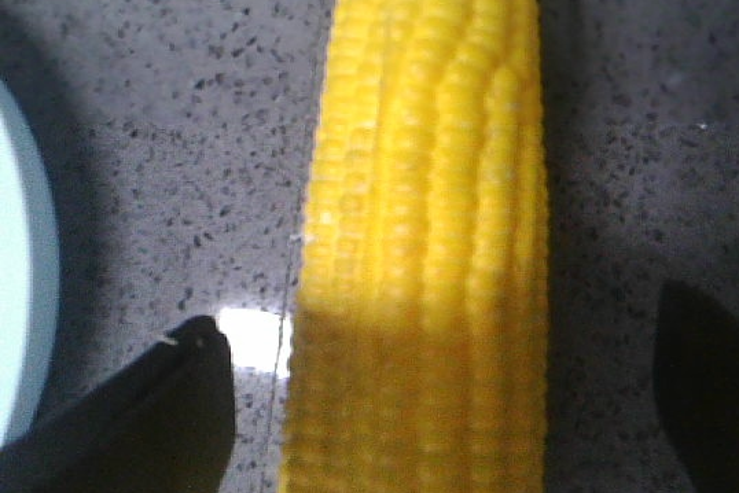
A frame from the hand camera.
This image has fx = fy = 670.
the round pale blue plate at pixel 29,238 is the destination; in depth from the camera, the corn goes farther
Horizontal move in the image needed to bring the corn to the round pale blue plate at pixel 29,238: left.
Sliding the corn over to the round pale blue plate at pixel 29,238 would move it in the image in this vertical direction: up.
